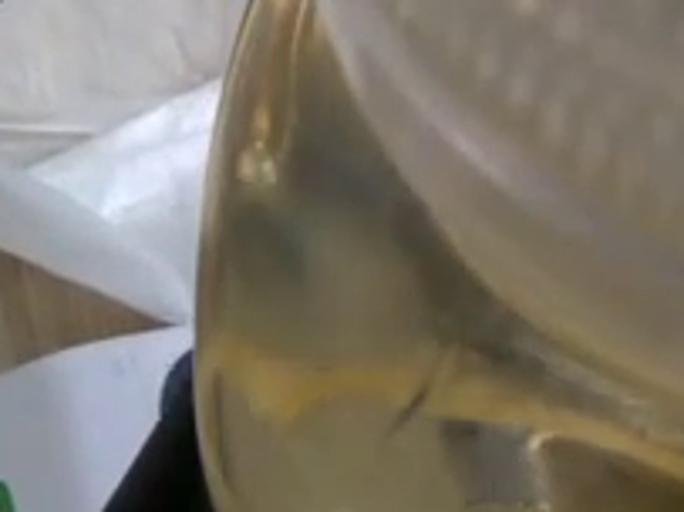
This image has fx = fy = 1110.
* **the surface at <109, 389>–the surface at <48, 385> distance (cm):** 1.0
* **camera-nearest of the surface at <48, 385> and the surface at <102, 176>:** surface at <48, 385>
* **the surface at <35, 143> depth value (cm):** 22.6
